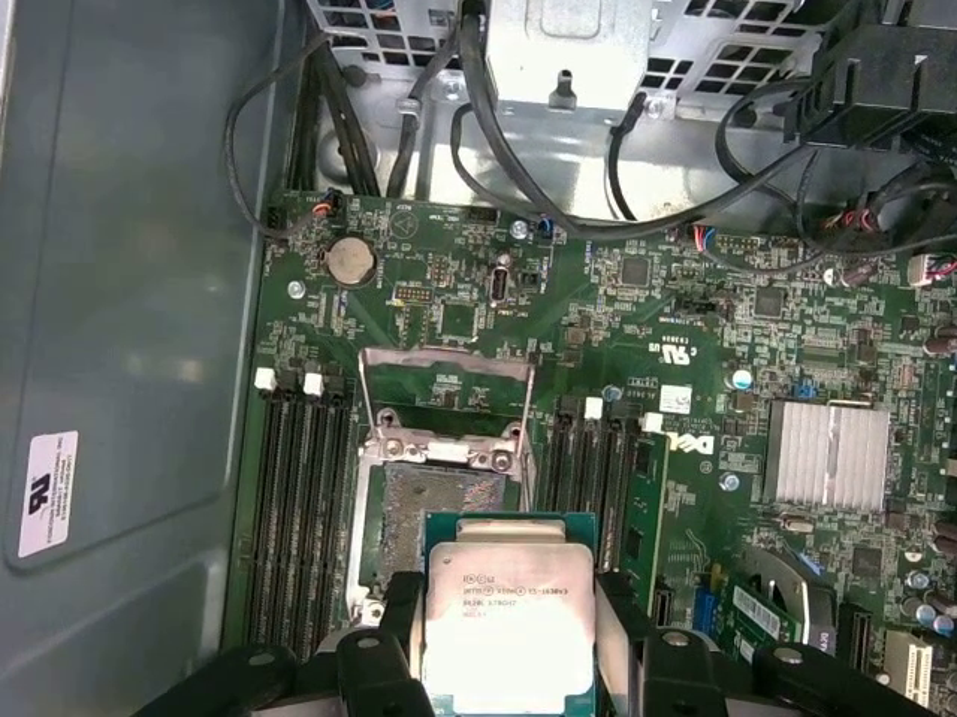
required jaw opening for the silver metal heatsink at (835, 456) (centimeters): 4.7
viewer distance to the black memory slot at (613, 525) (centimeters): 24.9
